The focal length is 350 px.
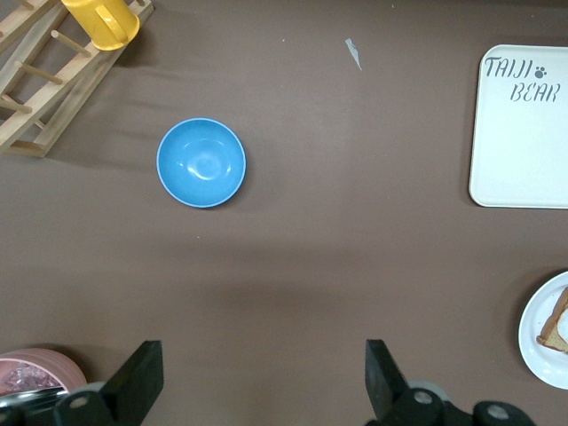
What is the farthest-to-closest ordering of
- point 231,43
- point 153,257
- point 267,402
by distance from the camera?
point 267,402 → point 153,257 → point 231,43

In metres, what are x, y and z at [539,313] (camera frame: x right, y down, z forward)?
(0.445, 0.171, 0.601)

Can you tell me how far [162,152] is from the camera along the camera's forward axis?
521 mm

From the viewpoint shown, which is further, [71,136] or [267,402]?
[267,402]

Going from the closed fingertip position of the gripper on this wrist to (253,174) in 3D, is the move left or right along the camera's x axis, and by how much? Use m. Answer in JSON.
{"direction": "left", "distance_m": 0.045}

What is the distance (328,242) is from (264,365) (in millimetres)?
249

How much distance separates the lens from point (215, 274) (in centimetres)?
59.0

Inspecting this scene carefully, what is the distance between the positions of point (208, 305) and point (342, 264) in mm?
243

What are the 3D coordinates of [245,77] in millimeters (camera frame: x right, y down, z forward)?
(-67, -225, 553)

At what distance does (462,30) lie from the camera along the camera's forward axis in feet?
1.82

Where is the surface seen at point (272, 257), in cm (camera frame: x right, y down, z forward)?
(-2.6, 7.0, 58.9)

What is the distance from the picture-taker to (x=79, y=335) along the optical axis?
0.60 m

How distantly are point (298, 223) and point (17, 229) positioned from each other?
0.47m

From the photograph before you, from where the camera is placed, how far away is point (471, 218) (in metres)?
0.59

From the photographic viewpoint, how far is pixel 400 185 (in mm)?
580

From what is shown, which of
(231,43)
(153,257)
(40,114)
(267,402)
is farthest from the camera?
(267,402)

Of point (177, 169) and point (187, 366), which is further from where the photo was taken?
point (187, 366)

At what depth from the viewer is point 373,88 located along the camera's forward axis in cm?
56.0

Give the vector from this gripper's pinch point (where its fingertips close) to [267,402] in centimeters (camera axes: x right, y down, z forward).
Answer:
(-2.5, 27.5, 45.7)

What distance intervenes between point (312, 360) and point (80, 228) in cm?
46.2

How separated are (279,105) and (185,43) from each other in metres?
0.18

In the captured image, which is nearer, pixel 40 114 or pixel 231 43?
pixel 40 114

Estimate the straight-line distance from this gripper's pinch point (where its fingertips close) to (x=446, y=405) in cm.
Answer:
8.5

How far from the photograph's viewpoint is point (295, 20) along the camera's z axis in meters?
0.55

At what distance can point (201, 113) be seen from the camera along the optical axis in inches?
21.95

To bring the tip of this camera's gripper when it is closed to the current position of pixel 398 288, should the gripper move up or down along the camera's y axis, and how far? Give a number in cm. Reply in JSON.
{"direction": "down", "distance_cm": 6.4}

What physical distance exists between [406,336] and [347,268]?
0.17 m
